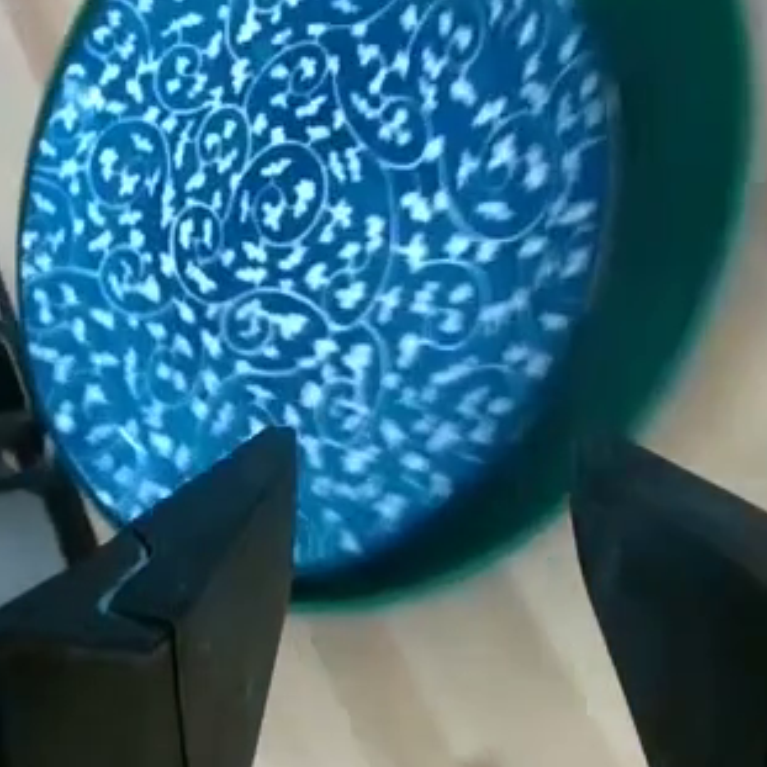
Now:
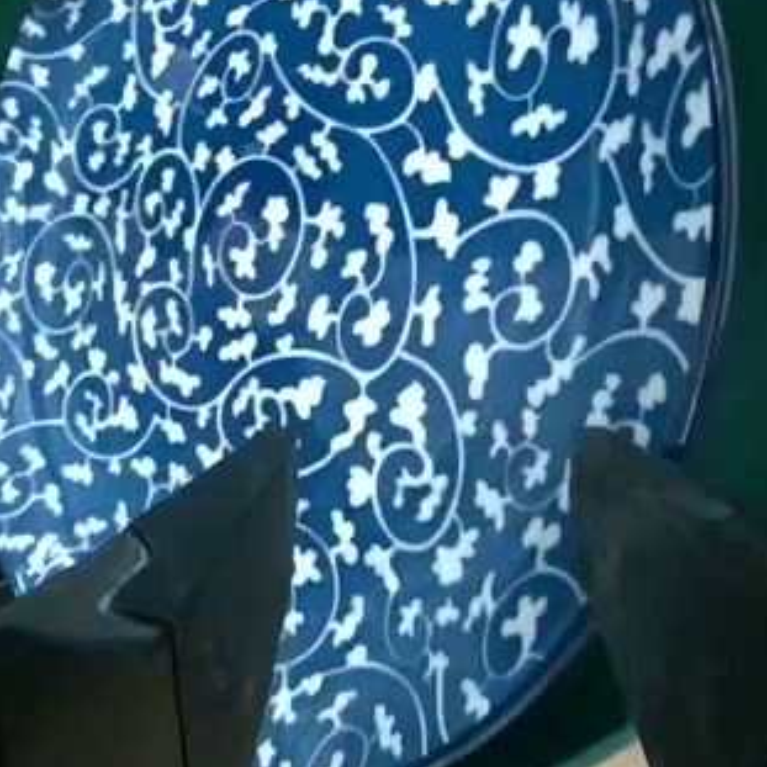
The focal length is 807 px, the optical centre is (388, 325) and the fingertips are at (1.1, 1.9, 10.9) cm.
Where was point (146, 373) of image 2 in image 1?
[175, 264]
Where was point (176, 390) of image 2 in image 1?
[196, 286]
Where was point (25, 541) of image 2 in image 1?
[52, 354]
